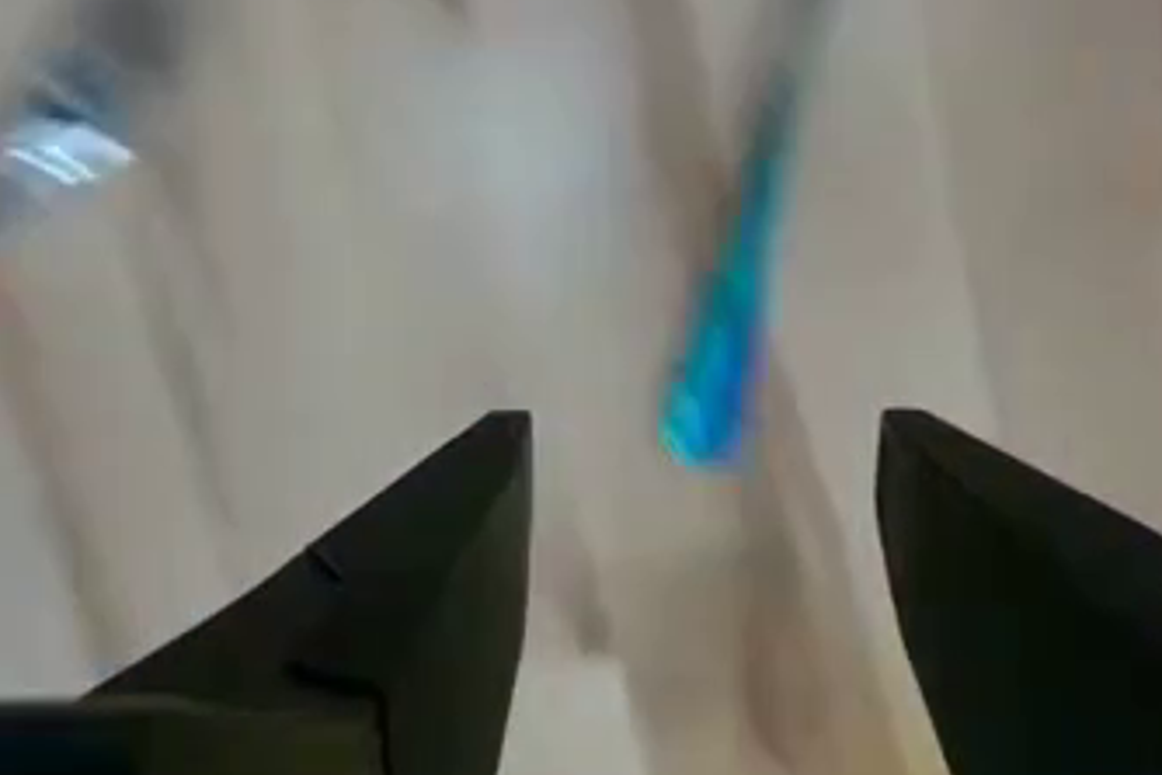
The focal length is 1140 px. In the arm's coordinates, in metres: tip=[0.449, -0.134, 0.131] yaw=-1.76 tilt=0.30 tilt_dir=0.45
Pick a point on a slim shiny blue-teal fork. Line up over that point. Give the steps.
Slim shiny blue-teal fork: pixel (732, 300)
Spot straight below the gripper: (793, 296)
Error right in the image ≈ -0.013 m
Error up in the image ≈ -0.001 m
Image right, in the arm's axes = (cos(yaw), sin(yaw)) = (cos(-1.76), sin(-1.76)) = (-0.188, -0.982)
Image up, in the arm's axes = (-sin(yaw), cos(yaw)) = (0.982, -0.188)
Move = error right * image right + error up * image up = -0.013 * (-0.188, -0.982) + (-0.001) * (0.982, -0.188) = (0.001, 0.013) m
New position = tip + move = (0.449, -0.134) + (0.001, 0.013) = (0.450, -0.121) m
Distance to move = sqrt(0.001^2 + 0.013^2) = 0.013 m
Lined up before the move (within 0.02 m)? 0.013 < 0.02, so yes
